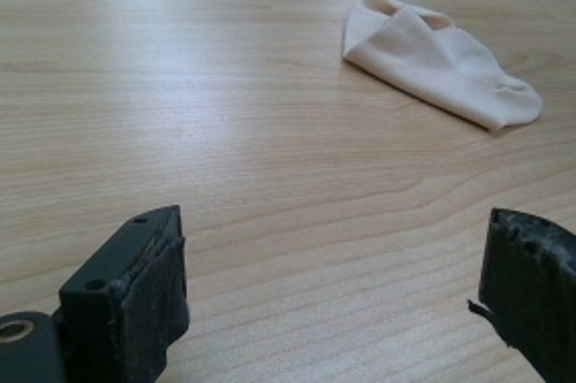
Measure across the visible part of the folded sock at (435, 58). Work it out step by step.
True size: about 12.2 cm
Edge pixels: (349, 16), (540, 111)
Size in pixels = sqrt((540 - 349)^2 + (111 - 16)^2) = 213 px
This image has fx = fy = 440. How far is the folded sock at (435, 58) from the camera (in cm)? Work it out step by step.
Depth = focal length * true size / size in pixels = 440 * 12.2 / 213 = 25.2 cm
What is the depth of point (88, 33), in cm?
20.4
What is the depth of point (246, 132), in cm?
18.1
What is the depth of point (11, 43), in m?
0.186
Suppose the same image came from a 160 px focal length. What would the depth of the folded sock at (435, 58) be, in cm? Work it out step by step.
Depth = focal length * true size / size in pixels = 160 * 12.2 / 213 = 9.2 cm
